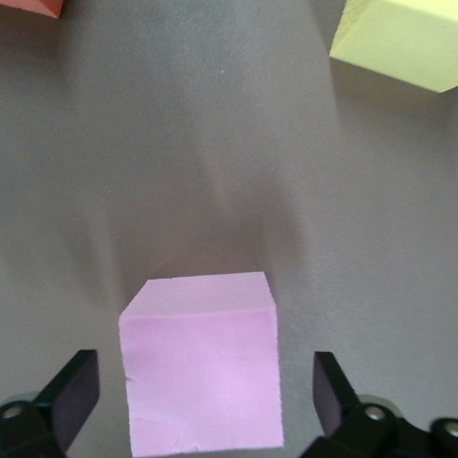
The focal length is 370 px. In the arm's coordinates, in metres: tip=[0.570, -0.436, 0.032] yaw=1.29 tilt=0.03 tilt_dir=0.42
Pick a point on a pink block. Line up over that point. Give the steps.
Pink block: at (202, 367)
Where the gripper would land: (205, 372)
Error right in the picture ≈ 0.000 m
Error up in the picture ≈ 0.017 m
Picture right, in the arm's axes = (cos(yaw), sin(yaw)) = (cos(1.29), sin(1.29)) = (0.277, 0.961)
Picture up, in the arm's axes = (-sin(yaw), cos(yaw)) = (-0.961, 0.277)
Move = error right * picture right + error up * picture up = 0.000 * (0.277, 0.961) + 0.017 * (-0.961, 0.277) = (-0.016, 0.005) m
Goal = tip + move = (0.570, -0.436) + (-0.016, 0.005) = (0.554, -0.431) m
Distance to move = sqrt((-0.016)^2 + 0.005^2) = 0.017 m
Lined up before the move (within 0.02 m)? 0.017 < 0.02, so yes
